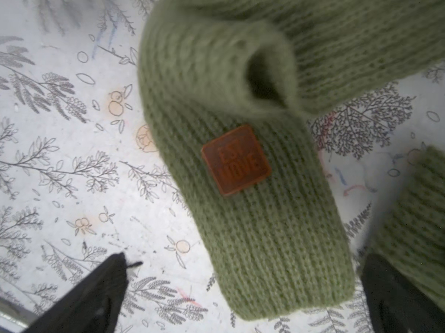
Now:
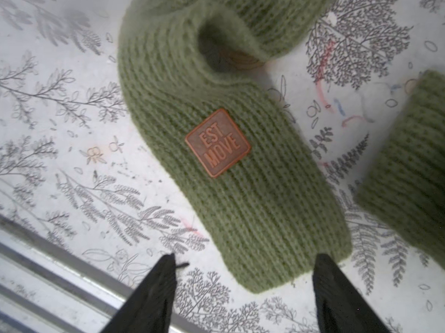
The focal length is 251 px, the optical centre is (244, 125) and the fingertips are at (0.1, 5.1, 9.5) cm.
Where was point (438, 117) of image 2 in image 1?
[443, 200]
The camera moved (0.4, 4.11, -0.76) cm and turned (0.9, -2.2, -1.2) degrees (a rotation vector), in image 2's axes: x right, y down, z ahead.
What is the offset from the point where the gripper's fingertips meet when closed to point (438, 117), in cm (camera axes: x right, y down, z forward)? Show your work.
Match in image 1: (443, 200)
Lens distortion: small
With the camera's turn undone = (443, 200) rotated by (-0.9, 2.2, 1.2) degrees = (459, 211)
Disparity in y = 211 − 117 = 94 px
Pixels from centre = 211 − 125 = 86 px
Depth = (focal length × move down − pixels from centre × move ahead) ÷ disparity = (251 × 4.11 − 86 × (-0.76)) ÷ 94 = (1031.61 − (-65.36)) ÷ 94 = 1096.97 ÷ 94 = 11.7 cm
Right of the camera = (x − centre x) × depth ÷ focal length = (438 − 244) × 11.7 ÷ 251 = 9.0 cm
Down from the camera = (y − centre y) × depth ÷ focal length = (117 − 125) × 11.7 ÷ 251 = -0.4 cm
Offset = (right, down, depth) − fingertips = (9.0, -0.4, 11.7) − (0.1, 5.1, 9.5) = (8.9, -5.5, 2.2) cm
Between the fingers? no
